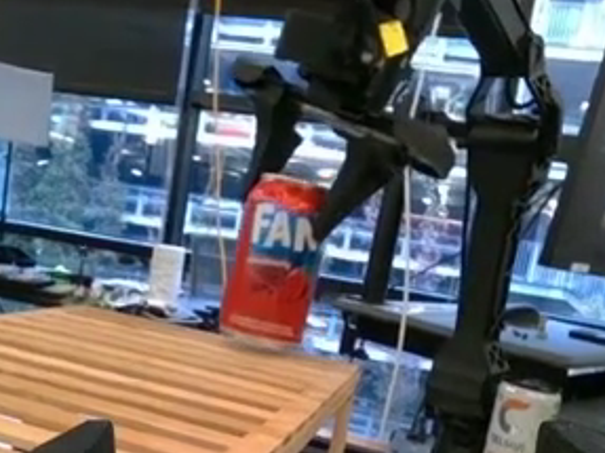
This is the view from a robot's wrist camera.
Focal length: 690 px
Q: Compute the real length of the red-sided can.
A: ~0.118 metres
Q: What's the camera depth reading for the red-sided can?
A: ~0.496 metres
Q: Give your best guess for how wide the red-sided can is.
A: ~0.060 metres
